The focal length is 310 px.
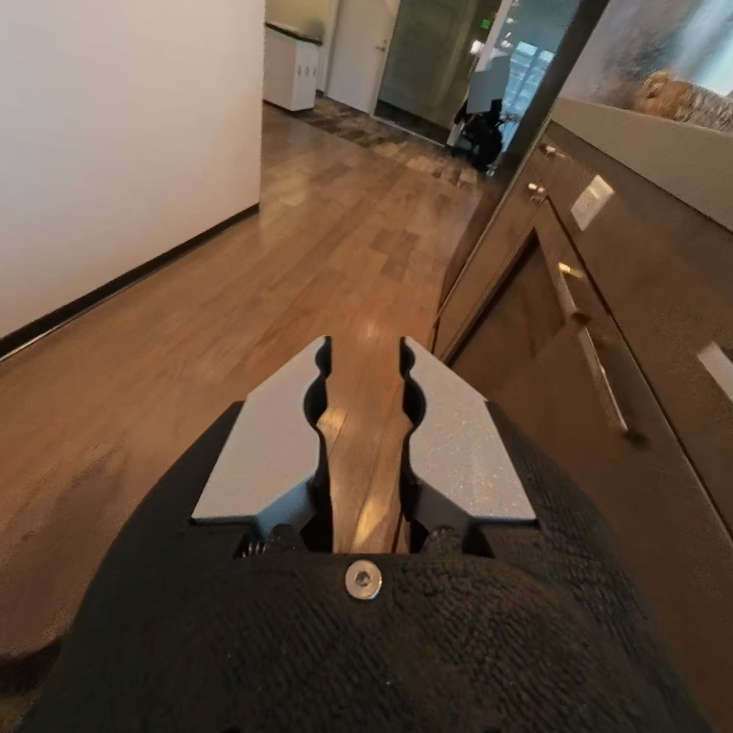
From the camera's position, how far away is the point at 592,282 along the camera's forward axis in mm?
494

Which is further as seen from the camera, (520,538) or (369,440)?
(369,440)

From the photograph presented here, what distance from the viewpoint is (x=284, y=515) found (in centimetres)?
6.7

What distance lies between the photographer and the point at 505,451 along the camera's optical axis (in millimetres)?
78

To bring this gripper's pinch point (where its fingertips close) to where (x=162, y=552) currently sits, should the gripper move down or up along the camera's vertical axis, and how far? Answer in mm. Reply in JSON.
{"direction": "down", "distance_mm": 48}

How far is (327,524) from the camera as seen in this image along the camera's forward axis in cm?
96.8

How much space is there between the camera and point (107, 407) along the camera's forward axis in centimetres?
102.5

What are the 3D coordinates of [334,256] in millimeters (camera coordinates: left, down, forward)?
(214, -738, 2069)

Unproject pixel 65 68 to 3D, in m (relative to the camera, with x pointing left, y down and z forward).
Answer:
(0.884, -0.876, 0.903)

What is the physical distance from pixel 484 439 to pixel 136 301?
1679 mm

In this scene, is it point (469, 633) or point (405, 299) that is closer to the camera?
point (469, 633)

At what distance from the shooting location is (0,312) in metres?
0.984

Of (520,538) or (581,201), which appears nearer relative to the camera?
(520,538)

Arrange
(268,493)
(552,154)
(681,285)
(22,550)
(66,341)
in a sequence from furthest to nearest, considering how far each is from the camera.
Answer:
(66,341), (552,154), (22,550), (681,285), (268,493)

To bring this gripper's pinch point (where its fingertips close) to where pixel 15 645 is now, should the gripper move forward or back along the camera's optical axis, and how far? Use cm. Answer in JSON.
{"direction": "forward", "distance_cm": 49.8}

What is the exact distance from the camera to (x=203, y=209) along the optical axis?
1663mm

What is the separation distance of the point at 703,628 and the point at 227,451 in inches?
13.25

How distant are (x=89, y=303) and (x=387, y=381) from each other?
1.290 m

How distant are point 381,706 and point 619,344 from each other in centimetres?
47.1

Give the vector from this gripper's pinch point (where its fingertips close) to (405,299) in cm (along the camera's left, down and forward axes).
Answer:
(-24.7, -41.0, 180.3)

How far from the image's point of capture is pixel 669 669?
0.044m

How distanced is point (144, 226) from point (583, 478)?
1761 mm

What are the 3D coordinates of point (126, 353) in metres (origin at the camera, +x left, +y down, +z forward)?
(0.920, -0.050, 1.177)

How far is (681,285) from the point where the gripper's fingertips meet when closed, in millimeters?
390

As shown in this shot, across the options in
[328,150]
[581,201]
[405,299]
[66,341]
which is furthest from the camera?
[328,150]

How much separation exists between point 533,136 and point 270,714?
70.24 inches

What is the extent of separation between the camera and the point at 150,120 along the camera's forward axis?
120.3cm
